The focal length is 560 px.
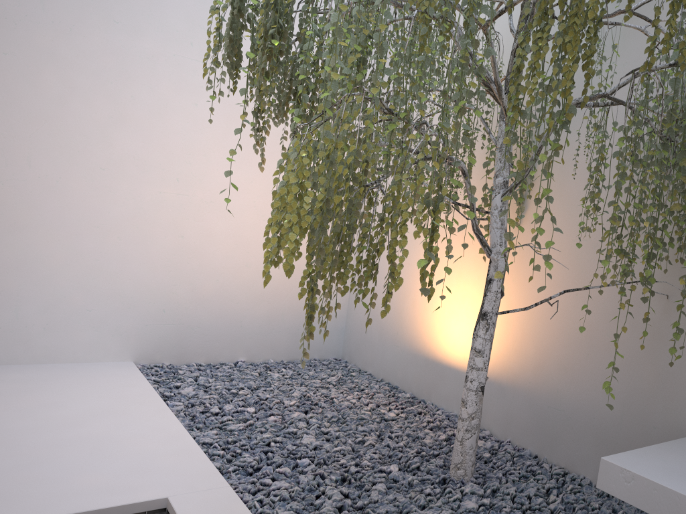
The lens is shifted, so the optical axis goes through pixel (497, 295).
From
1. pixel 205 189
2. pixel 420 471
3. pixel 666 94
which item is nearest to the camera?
pixel 666 94

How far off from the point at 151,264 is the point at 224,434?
64.2 inches

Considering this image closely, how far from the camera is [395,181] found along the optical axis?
161 cm

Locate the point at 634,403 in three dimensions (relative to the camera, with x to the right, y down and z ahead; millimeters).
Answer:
(613, 493, 2564)

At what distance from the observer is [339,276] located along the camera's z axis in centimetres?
179

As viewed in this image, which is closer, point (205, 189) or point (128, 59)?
point (128, 59)

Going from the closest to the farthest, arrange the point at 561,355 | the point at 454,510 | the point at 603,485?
the point at 603,485, the point at 454,510, the point at 561,355

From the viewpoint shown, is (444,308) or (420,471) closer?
(420,471)

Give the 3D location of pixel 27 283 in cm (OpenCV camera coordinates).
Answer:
(-277, -7, 329)

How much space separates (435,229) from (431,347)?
230 centimetres

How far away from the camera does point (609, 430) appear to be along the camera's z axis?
265 cm

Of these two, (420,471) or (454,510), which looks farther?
(420,471)

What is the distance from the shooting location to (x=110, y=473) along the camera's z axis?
2124 millimetres

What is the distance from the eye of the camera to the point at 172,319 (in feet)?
12.5

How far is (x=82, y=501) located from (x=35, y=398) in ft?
4.26

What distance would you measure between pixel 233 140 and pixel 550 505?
3.26 meters

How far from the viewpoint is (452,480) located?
2527mm

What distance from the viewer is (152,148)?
3598 millimetres

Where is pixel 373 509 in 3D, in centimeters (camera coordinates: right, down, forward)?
(-48, 82, 216)

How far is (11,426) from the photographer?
2.43 metres

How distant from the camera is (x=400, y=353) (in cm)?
403

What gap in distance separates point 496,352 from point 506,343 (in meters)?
0.10

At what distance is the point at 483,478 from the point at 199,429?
4.73 ft
